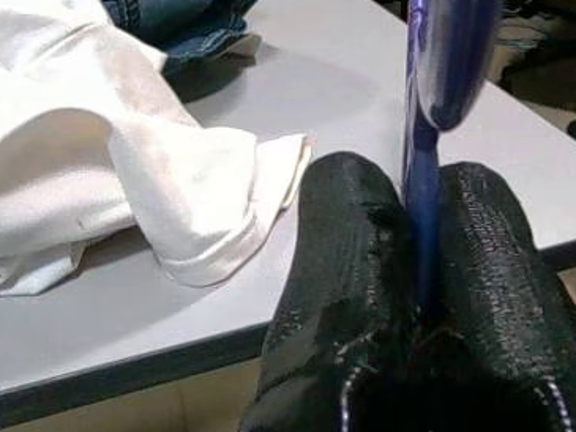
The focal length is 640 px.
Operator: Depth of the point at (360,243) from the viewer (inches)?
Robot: 2.7in
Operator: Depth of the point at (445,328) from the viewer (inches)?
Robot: 2.6in
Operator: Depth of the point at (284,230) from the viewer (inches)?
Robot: 10.7in
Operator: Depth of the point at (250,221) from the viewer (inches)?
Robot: 10.4in
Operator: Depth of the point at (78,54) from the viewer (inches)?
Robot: 11.2in
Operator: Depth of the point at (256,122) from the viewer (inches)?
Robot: 14.4in
